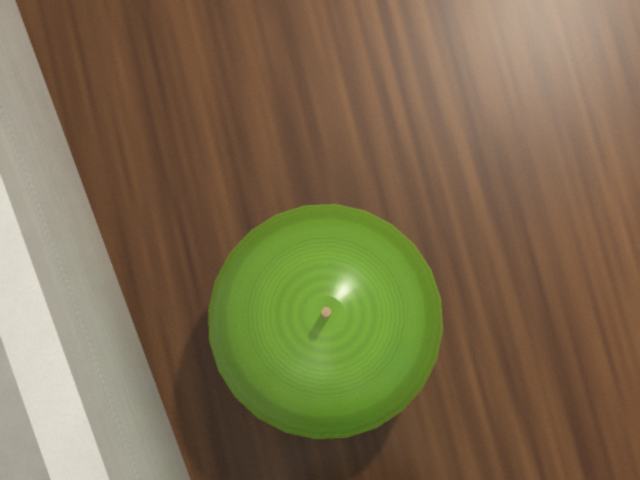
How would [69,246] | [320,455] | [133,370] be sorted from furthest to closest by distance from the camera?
[320,455] > [133,370] > [69,246]

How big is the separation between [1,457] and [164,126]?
4.69 inches

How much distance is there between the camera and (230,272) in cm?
31.6

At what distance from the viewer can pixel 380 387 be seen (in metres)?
0.305

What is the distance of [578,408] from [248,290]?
123 mm

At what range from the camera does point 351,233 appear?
1.016 feet

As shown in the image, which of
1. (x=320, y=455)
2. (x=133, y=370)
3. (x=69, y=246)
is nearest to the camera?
(x=69, y=246)

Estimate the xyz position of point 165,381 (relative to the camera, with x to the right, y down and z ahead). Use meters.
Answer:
(-0.050, 0.046, 0.360)

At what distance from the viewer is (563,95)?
1.222 feet

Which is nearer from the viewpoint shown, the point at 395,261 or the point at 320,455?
the point at 395,261

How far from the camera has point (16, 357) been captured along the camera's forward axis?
0.792 feet

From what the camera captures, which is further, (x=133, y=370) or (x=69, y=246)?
(x=133, y=370)

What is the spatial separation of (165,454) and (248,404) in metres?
0.030

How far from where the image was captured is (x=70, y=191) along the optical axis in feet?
1.105

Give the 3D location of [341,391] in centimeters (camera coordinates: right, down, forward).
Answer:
(0.6, 4.1, 30.2)

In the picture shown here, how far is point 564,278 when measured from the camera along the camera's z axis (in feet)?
1.196

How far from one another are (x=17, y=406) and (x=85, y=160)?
0.272 feet

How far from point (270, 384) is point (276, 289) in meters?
0.026

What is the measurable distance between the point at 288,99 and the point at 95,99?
0.212ft

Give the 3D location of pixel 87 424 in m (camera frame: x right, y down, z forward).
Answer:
(-0.050, 0.040, 0.240)

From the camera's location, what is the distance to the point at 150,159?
0.369 meters

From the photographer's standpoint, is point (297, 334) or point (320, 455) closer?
point (297, 334)

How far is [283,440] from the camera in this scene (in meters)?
0.358
